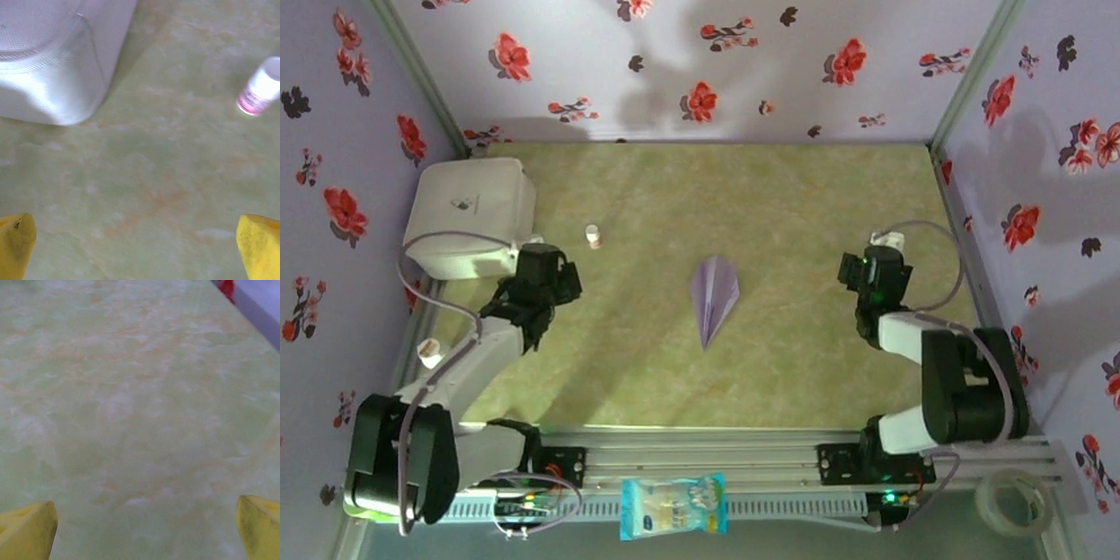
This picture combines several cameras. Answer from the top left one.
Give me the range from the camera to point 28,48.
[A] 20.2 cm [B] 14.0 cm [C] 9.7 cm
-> B
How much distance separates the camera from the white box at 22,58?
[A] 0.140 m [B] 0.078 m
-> A
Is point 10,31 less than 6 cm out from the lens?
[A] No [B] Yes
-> A
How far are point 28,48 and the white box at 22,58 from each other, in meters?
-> 0.007 m
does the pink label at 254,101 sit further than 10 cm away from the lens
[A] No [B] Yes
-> B
